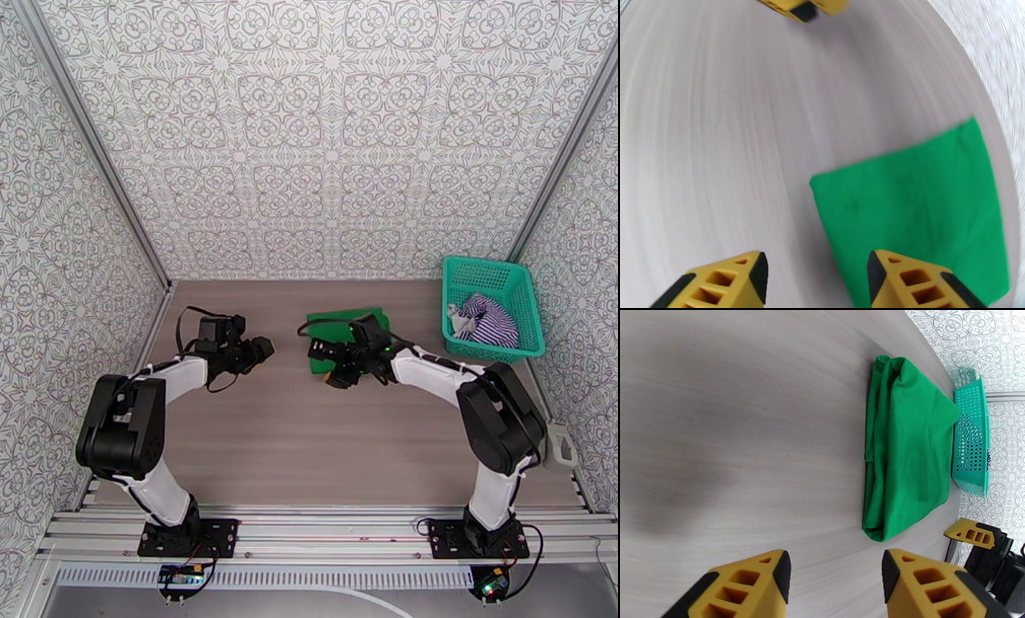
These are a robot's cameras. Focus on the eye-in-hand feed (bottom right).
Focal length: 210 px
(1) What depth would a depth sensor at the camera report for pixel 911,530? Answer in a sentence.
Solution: The range from the camera to pixel 911,530 is 331 mm.
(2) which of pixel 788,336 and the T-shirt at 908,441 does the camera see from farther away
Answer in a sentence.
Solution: Comparing pixel 788,336 with the T-shirt at 908,441, the object at greater depth is the T-shirt at 908,441.
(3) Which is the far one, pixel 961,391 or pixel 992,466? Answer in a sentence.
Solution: Of pixel 961,391 and pixel 992,466, the one sitting further away is pixel 992,466.
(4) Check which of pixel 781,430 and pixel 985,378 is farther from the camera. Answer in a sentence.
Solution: Between pixel 781,430 and pixel 985,378, the object deeper in the scene is pixel 985,378.
